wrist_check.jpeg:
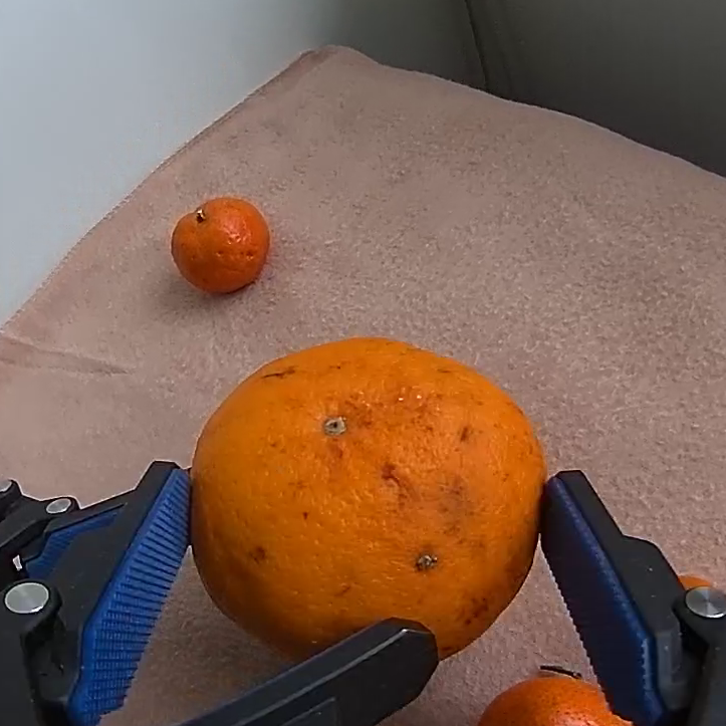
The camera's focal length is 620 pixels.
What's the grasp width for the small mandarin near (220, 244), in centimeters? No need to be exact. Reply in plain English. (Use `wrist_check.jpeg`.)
The small mandarin near (220, 244) is approximately 4 cm in width.
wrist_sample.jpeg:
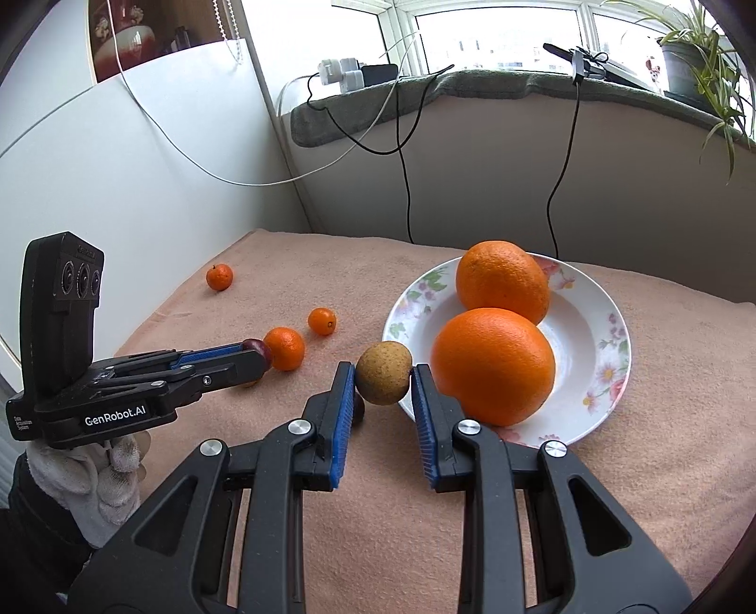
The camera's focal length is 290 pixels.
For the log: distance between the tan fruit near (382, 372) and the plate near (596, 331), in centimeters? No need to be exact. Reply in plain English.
The actual distance between the tan fruit near (382, 372) and the plate near (596, 331) is close to 17 cm.
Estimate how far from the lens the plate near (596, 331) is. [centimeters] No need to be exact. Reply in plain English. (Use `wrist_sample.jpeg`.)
The scene depth at the plate near (596, 331) is 17 cm.
